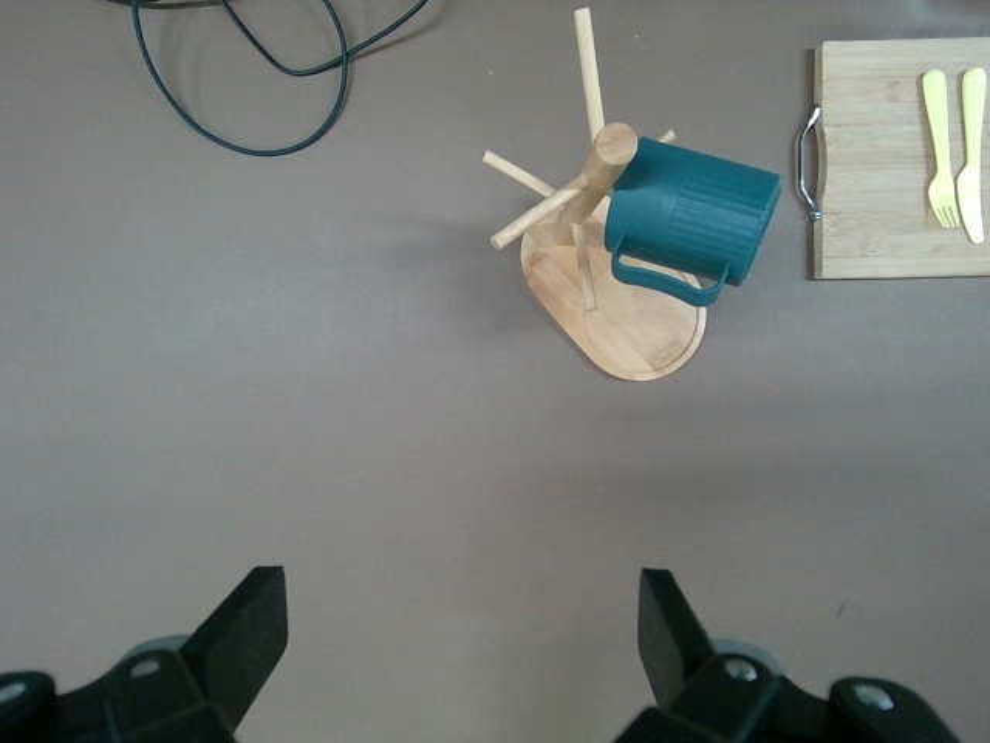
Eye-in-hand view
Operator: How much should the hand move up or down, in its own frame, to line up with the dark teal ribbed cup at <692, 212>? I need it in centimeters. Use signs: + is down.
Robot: -14.9
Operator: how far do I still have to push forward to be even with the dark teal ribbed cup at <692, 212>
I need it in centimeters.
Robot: 23.4
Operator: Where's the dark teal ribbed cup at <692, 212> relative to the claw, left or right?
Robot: right
